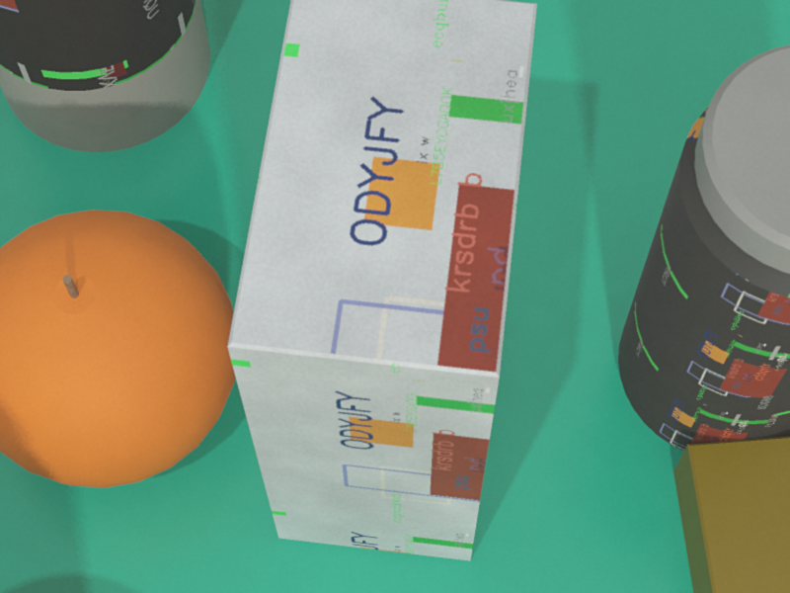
Q: Tell me how far into the scene the box at pixel (383,268) sits, measured from the camera. In inches, please.
A: 13.5 inches
Q: Find the distance between pixel (34,531) and the camera. In inches, please.
A: 18.9 inches
Q: Which one is less deep in the scene, pixel (167,424) or pixel (469,439)?
A: pixel (469,439)
Q: how far is the box at pixel (383,268) from pixel (167,424) in real life
In inches, please.
A: 4.7 inches
Q: does the camera sit more than 9 inches from pixel (294,479)
Reply YES or NO.
A: YES
Q: Tell me the distance between the camera and pixel (260,418). In inches, please.
A: 14.9 inches
Q: Tell me the distance from the viewpoint to pixel (664,187). In inches, please.
A: 20.9 inches
